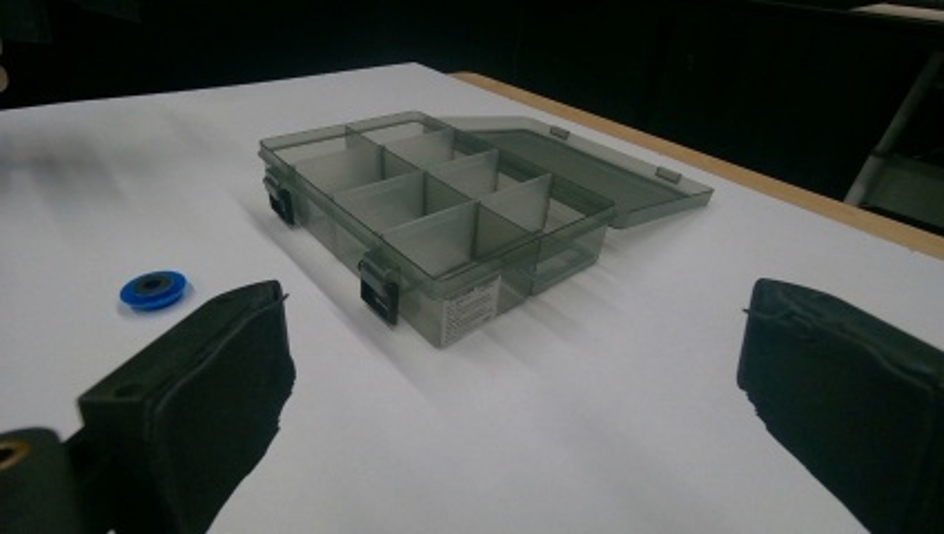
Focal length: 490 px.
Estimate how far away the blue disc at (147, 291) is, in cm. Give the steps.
Actual size ≈ 2.9 cm
Endpoints: (121, 291), (183, 291)
Size in pixels = 183 - 121 = 62 px
Depth = focal length × actual size / size in pixels = 490 × 2.9 / 62 = 22.9 cm
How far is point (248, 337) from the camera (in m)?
0.07
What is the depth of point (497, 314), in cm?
24.9
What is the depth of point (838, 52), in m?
1.28
